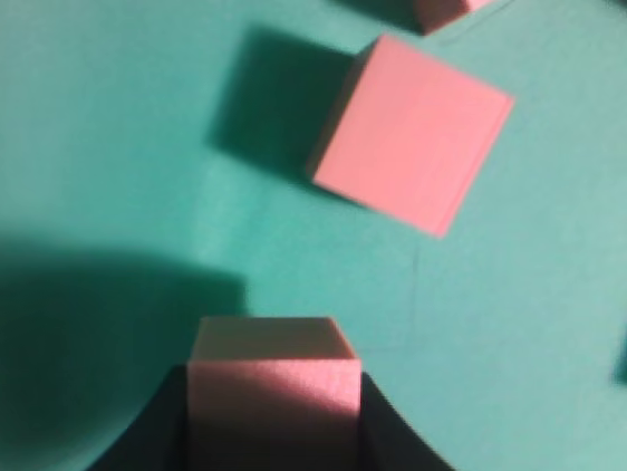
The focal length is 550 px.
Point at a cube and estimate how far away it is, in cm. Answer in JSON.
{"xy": [412, 128], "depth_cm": 10.9}
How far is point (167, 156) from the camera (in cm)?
13.8
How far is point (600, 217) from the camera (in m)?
0.147
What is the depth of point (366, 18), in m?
0.134
